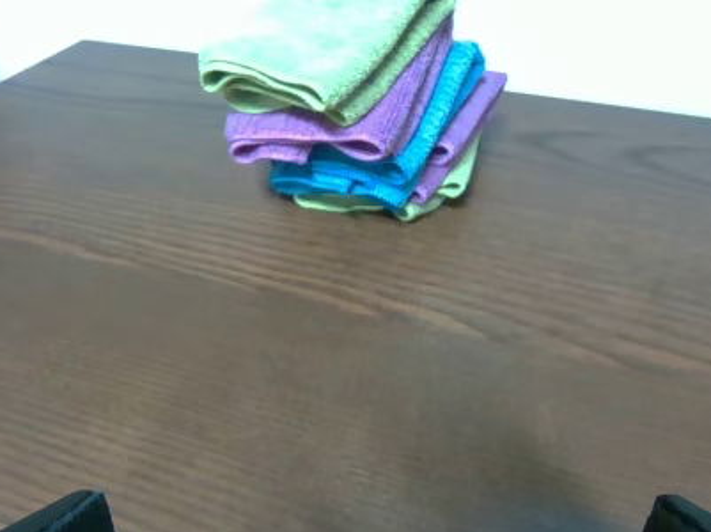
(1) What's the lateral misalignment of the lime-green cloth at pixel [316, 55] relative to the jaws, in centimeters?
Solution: left: 3.1 centimeters
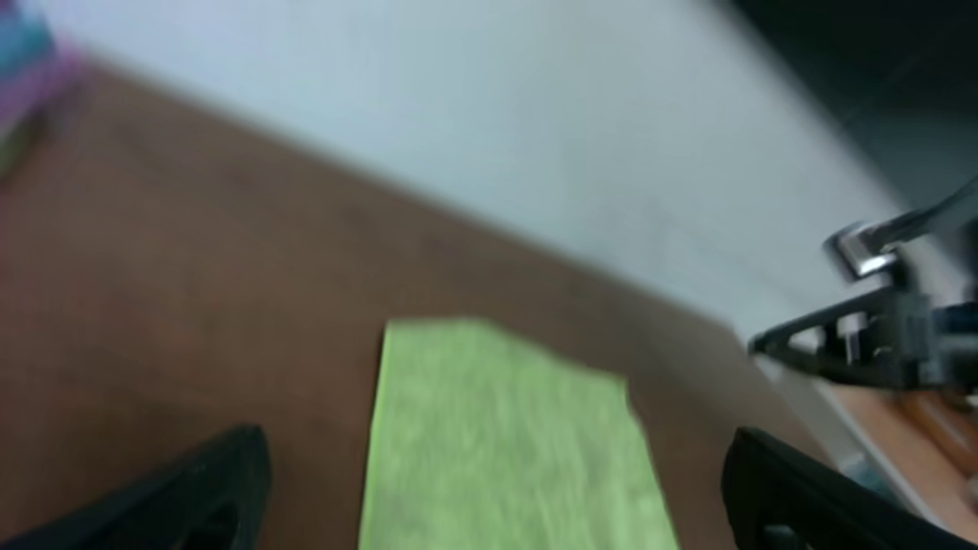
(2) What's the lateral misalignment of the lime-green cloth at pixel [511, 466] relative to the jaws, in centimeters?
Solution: right: 1.6 centimeters
